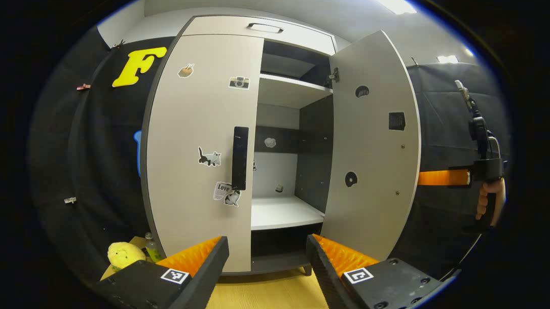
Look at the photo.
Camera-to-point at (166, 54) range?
283 mm

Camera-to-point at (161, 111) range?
295 mm

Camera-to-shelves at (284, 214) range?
506 mm

